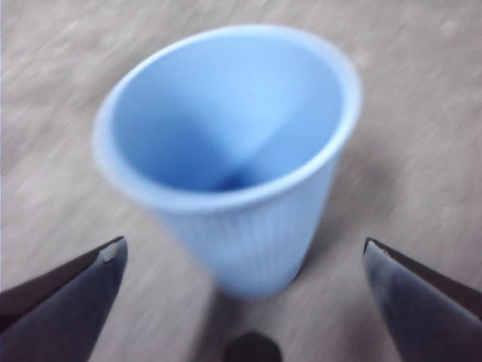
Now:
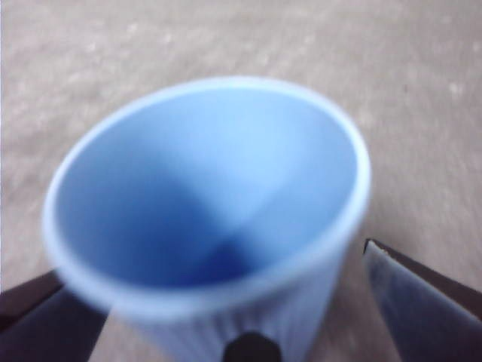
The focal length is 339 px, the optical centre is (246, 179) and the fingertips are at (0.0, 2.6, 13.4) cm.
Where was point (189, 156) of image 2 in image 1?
[202, 99]
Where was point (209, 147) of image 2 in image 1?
[219, 90]
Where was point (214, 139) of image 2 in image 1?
[223, 83]
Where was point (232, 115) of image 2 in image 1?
[239, 61]
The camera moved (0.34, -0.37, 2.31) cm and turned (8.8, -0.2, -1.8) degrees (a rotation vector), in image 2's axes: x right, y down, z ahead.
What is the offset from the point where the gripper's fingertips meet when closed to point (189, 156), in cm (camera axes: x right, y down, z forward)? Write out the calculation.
In image 1: (202, 99)
Lens distortion: small
Corrected for the turn = (202, 99) rotated by (-8.8, 0.2, 1.8) degrees = (206, 151)
Parallax in x = 206 − 189 = 17 px
Pixels from centre = 206 − 246 = -40 px
Depth = (focal length × move right − pixels from centre × move ahead) / parallax = (339 × 0.34 − (-40) × 2.31) / 17 = (115.26 − (-92.4)) / 17 = 207.66 / 17 = 12.2 cm
Right of the camera = (x − centre x) × depth / focal length = (189 − 246) × 12.2 / 339 = -2.1 cm
Down from the camera = (y − centre y) × depth / focal length = (156 − 179) × 12.2 / 339 = -0.8 cm
Offset = (right, down, depth) − fingertips = (-2.1, -0.8, 12.2) − (0.0, 2.6, 13.4) = (-2.1, -3.4, -1.2) cm
Between the fingers? no
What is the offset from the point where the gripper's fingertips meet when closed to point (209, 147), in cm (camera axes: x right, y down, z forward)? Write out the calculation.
In image 1: (219, 90)
Lens distortion: small
Corrected for the turn = (219, 90) rotated by (-8.8, 0.2, 1.8) degrees = (223, 143)
Parallax in x = 223 − 209 = 14 px
Pixels from centre = 223 − 246 = -23 px
Depth = (focal length × move right − pixels from centre × move ahead) / parallax = (339 × 0.34 − (-23) × 2.31) / 14 = (115.26 − (-53.13)) / 14 = 168.39 / 14 = 12.0 cm
Right of the camera = (x − centre x) × depth / focal length = (209 − 246) × 12.0 / 339 = -1.3 cm
Down from the camera = (y − centre y) × depth / focal length = (147 − 179) × 12.0 / 339 = -1.1 cm
Offset = (right, down, depth) − fingertips = (-1.3, -1.1, 12.0) − (0.0, 2.6, 13.4) = (-1.3, -3.7, -1.4) cm
Between the fingers? no
